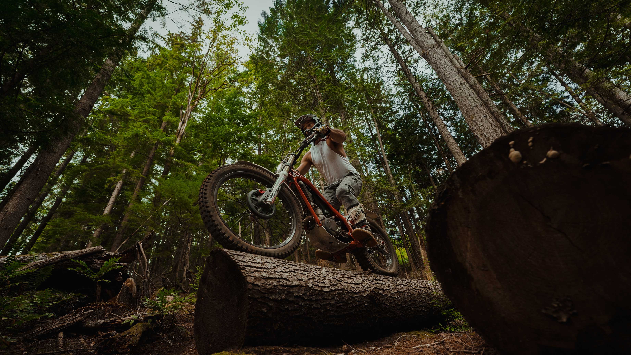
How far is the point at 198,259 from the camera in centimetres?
1753

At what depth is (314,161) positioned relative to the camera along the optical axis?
13.5ft

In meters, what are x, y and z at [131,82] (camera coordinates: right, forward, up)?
(-7.60, 9.98, 3.93)

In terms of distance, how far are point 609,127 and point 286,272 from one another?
76.7 inches

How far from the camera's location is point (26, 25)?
3.28 meters

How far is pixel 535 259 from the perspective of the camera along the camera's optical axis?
0.96m

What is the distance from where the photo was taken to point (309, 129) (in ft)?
11.8

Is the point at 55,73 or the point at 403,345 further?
the point at 55,73

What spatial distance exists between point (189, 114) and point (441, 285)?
36.6 feet

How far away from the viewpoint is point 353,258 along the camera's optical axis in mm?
7109

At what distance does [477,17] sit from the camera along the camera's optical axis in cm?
707

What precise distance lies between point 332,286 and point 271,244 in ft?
18.3

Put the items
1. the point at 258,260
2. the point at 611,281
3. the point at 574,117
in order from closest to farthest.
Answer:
the point at 611,281 → the point at 258,260 → the point at 574,117

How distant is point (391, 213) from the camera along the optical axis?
12281 mm

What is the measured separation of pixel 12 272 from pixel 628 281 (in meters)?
4.75

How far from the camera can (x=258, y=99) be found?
40.5ft

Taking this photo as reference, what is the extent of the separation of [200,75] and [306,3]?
22.4ft

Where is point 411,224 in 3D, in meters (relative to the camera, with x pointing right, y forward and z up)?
(5.49, 13.84, -2.67)

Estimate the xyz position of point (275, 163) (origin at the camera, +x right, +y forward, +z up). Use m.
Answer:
(-1.58, 9.59, 0.57)

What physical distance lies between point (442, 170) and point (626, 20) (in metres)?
11.2

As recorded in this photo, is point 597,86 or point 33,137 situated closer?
point 33,137

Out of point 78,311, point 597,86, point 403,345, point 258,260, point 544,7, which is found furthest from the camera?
point 597,86

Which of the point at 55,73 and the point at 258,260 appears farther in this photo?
the point at 55,73
